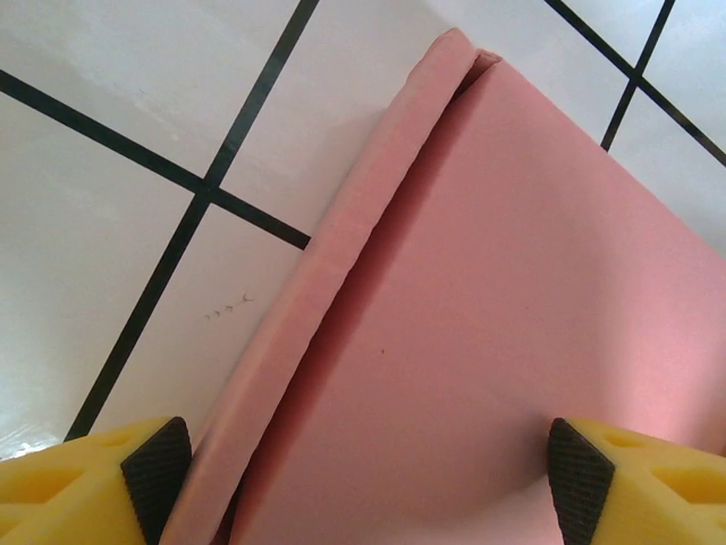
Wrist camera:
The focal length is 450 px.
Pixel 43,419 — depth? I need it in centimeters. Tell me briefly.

The estimated depth of pixel 43,419 from the camera is 10cm.

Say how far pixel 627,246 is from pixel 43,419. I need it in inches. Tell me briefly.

The actual distance between pixel 627,246 and pixel 43,419 is close to 5in.

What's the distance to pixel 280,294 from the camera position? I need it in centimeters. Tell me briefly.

From where the picture was taken, pixel 280,294 is about 10cm away.

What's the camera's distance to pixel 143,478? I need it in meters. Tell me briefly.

The camera sees pixel 143,478 at a depth of 0.08m.

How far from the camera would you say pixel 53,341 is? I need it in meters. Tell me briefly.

The z-distance from the camera to pixel 53,341 is 0.10m.

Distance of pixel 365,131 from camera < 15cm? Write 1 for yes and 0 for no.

1

